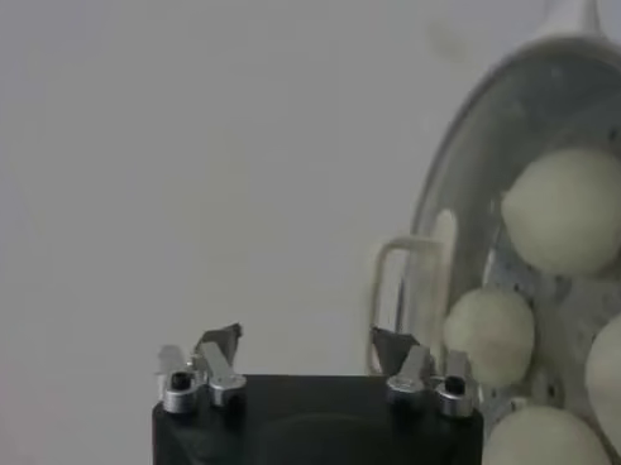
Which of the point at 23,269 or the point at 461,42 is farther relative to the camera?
the point at 461,42

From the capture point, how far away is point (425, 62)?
577 millimetres

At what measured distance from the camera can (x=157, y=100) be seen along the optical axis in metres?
0.56

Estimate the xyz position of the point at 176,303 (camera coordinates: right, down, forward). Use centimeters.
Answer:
(-18.0, 9.6, 55.0)

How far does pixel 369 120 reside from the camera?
570mm

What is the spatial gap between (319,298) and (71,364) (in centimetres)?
34.4

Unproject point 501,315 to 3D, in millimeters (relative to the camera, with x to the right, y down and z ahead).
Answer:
(141, 61, 314)

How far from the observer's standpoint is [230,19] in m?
0.56

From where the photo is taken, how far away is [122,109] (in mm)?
553

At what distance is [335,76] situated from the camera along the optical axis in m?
0.57

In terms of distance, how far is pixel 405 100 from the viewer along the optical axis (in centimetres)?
57.3

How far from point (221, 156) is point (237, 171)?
0.03 meters

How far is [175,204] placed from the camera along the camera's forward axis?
557 millimetres

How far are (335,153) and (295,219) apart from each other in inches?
4.13

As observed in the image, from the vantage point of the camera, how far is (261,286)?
55.7 centimetres

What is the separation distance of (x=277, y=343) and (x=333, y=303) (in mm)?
91

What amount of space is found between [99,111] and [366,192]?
1.240ft

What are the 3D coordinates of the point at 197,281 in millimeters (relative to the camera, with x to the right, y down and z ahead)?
(-152, 65, 554)

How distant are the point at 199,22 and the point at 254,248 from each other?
0.32 meters
